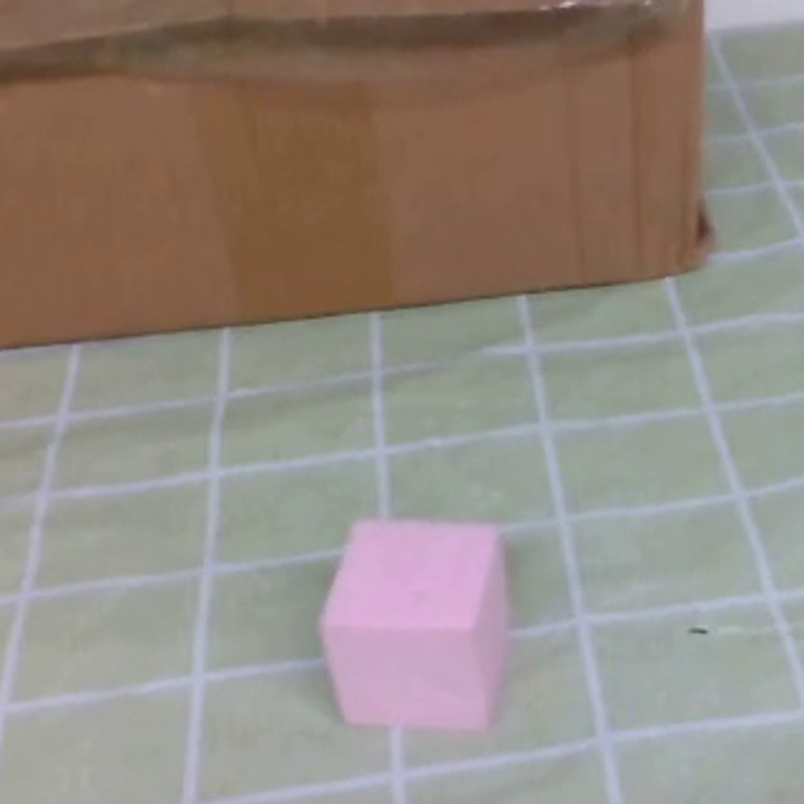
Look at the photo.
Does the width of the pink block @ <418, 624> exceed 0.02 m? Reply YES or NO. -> YES
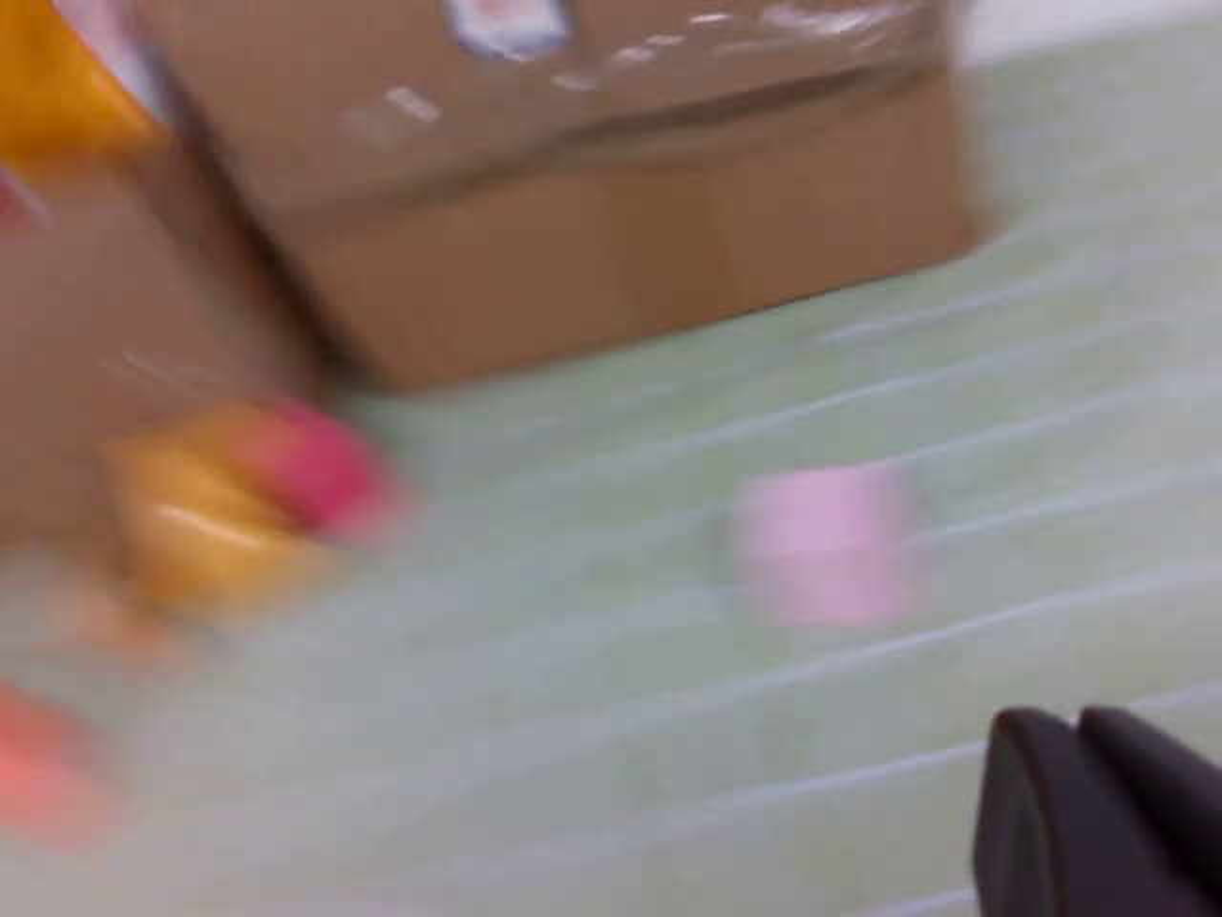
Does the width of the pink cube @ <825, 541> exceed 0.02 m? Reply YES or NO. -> YES
